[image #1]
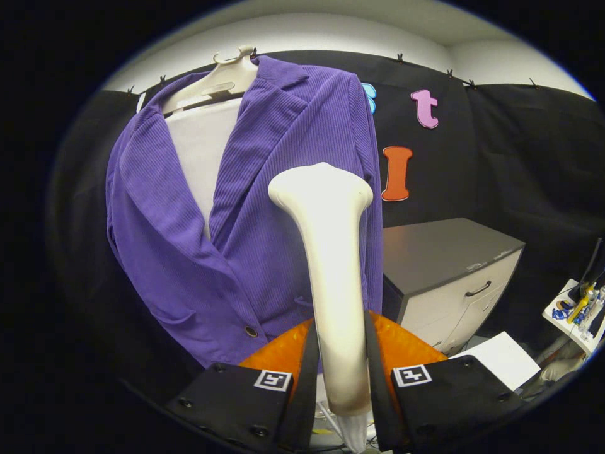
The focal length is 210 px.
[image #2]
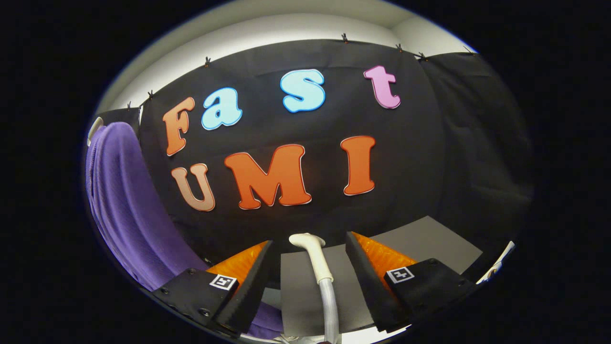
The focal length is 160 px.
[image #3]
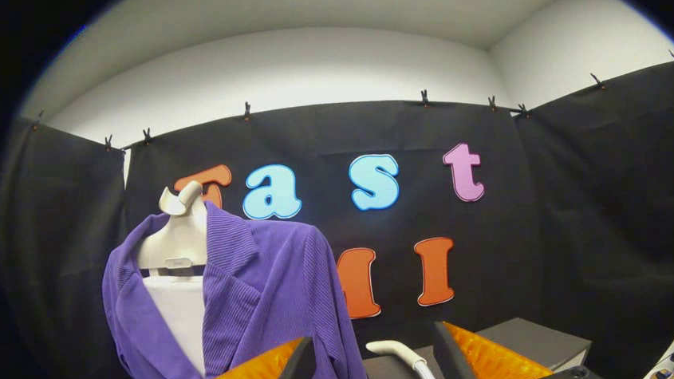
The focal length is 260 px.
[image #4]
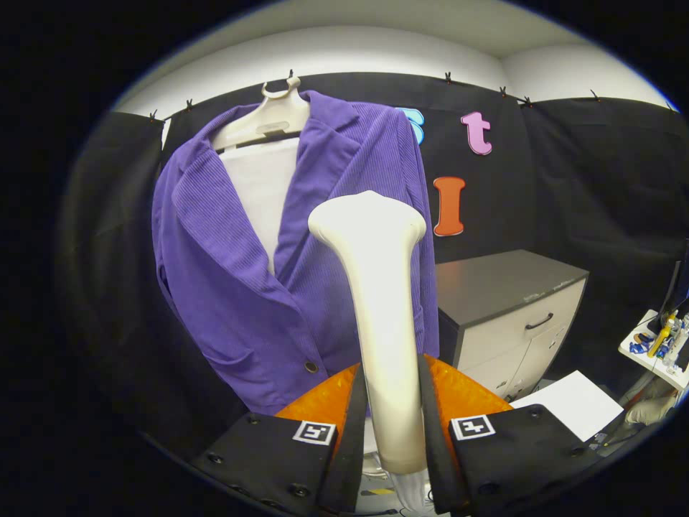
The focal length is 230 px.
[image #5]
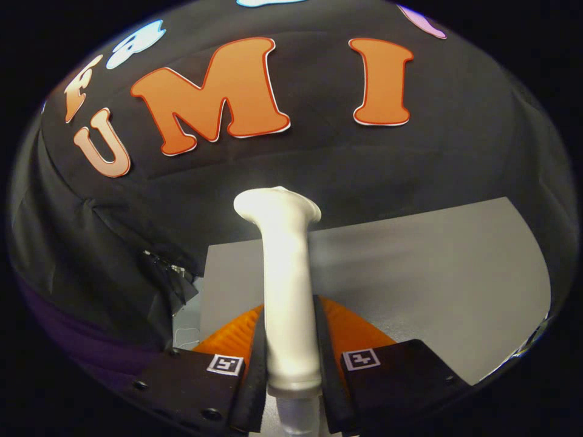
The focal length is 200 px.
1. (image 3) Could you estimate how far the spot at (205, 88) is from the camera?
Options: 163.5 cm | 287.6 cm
163.5 cm
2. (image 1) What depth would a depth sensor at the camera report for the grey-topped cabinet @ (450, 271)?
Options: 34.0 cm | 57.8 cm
34.0 cm
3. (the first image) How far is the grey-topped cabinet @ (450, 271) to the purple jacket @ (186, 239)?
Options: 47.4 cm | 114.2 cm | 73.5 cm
47.4 cm
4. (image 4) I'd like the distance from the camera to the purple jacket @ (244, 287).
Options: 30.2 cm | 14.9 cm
30.2 cm
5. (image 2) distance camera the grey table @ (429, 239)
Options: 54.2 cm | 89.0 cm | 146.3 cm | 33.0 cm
33.0 cm
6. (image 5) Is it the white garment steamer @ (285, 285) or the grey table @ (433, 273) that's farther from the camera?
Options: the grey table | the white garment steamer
the grey table
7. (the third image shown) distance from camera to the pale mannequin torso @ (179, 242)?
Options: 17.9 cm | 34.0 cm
34.0 cm
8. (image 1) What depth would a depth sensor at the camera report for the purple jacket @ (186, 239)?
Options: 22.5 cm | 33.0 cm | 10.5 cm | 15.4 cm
22.5 cm
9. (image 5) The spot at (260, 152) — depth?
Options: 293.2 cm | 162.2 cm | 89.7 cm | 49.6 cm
49.6 cm
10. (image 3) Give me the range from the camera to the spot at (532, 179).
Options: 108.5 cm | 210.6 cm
108.5 cm
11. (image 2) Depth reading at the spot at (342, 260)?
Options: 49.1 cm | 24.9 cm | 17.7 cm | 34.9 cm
34.9 cm
